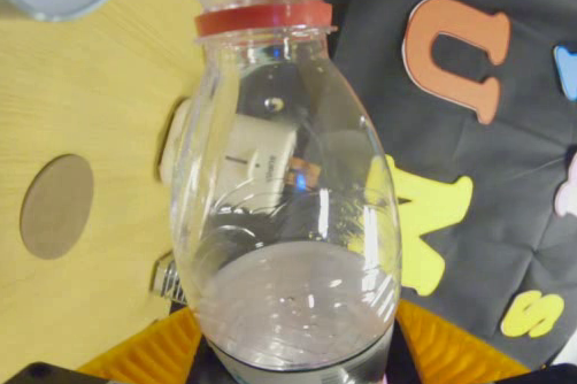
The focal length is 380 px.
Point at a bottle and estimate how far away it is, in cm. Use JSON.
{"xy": [287, 187], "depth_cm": 8.1}
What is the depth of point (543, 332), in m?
0.947
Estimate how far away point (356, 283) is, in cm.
8.6
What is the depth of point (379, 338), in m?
0.092
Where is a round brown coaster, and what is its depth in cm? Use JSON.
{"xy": [59, 206], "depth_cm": 30.8}
